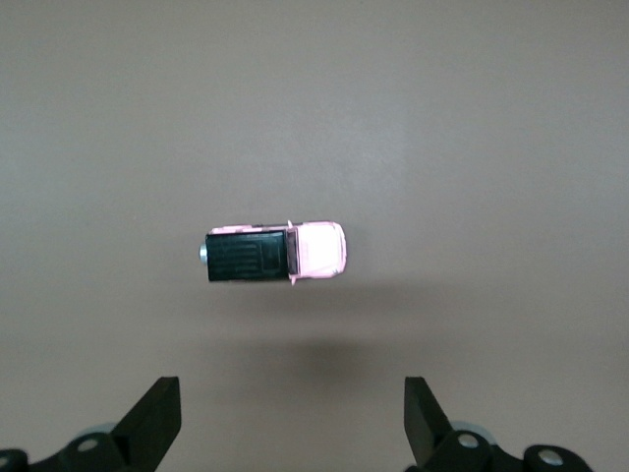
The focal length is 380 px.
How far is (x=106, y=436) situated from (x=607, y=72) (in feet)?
1.52

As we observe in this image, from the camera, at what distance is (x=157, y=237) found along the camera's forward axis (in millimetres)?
376

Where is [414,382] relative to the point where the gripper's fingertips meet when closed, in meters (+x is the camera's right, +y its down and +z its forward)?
(0.046, -0.010, -0.023)

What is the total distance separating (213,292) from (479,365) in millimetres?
272

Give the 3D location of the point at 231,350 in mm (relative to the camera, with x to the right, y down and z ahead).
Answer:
(-86, 111, 381)

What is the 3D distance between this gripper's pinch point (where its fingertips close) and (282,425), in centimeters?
25.4

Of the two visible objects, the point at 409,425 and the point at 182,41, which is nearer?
the point at 409,425

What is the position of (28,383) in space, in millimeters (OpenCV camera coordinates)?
(-299, 147, 390)

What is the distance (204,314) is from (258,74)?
0.24 metres

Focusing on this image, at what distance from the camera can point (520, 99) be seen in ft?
1.17

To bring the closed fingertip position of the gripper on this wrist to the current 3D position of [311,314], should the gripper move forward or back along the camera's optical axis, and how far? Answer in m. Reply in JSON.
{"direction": "forward", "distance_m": 0.212}

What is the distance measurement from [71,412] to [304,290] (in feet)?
0.90

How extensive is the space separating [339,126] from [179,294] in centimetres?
22.8

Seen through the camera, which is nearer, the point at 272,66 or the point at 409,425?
the point at 409,425

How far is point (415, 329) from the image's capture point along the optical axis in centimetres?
37.4

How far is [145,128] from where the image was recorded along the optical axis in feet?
1.21

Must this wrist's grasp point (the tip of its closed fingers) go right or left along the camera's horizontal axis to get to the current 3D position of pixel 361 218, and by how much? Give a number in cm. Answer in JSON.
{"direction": "right", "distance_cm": 5.2}

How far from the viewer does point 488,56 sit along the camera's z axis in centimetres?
35.4

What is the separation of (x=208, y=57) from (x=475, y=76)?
9.98 inches

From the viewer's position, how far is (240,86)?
1.193ft

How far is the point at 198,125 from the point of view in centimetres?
36.8

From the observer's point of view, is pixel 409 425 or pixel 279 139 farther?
pixel 279 139

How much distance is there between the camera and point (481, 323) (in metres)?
0.37

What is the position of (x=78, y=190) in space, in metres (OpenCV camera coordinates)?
(-0.238, -0.050, 0.375)

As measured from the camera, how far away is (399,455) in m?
0.38
